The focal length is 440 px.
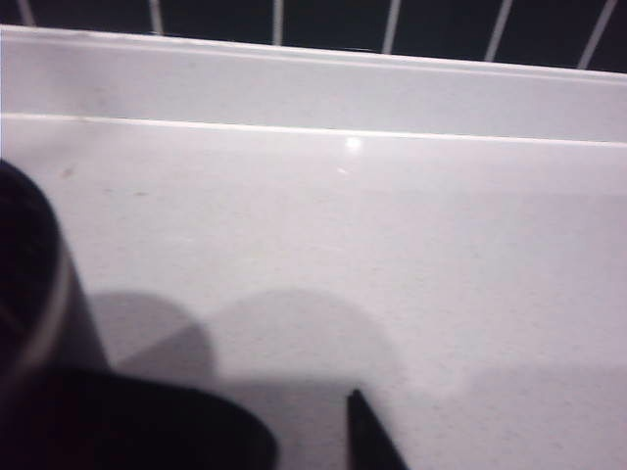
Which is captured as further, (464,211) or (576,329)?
(464,211)

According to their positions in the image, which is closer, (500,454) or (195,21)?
(500,454)

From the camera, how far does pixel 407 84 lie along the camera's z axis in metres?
0.319

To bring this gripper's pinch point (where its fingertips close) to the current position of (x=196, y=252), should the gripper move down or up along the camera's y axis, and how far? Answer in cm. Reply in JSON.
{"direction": "up", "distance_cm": 2.8}

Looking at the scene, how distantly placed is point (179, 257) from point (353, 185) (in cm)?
12.1

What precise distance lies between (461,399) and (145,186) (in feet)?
0.661

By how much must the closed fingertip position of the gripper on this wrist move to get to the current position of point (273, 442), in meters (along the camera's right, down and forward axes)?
(-0.007, 0.036, 0.060)

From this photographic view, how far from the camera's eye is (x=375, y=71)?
0.310 m

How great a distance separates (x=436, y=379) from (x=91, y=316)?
0.478ft

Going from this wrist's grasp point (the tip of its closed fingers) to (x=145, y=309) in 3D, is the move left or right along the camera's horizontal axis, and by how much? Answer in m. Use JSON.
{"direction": "left", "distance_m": 0.066}

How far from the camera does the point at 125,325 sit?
0.612 feet

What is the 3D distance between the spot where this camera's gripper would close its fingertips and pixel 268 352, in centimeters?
9.0

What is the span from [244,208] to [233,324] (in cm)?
8.3

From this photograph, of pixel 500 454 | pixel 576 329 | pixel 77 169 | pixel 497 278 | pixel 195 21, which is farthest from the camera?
pixel 195 21

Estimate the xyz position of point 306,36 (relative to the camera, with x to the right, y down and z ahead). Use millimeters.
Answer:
(-9, -133, 302)

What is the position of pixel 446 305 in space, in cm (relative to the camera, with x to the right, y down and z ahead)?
(6.2, 3.5, 21.6)

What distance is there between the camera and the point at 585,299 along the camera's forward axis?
23.0 cm

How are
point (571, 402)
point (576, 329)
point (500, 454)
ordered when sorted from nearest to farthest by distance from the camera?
point (500, 454) < point (571, 402) < point (576, 329)

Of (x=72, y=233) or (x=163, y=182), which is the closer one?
(x=72, y=233)

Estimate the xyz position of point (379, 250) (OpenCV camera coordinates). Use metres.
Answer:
(0.033, 0.009, 0.242)

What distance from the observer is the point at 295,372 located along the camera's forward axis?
179 millimetres

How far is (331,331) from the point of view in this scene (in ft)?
0.644

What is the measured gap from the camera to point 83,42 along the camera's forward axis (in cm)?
27.8

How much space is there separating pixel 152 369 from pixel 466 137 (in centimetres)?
28.6

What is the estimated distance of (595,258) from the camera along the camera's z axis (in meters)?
0.257

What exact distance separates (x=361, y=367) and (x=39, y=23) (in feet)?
0.929

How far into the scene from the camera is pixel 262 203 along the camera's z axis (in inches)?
10.31
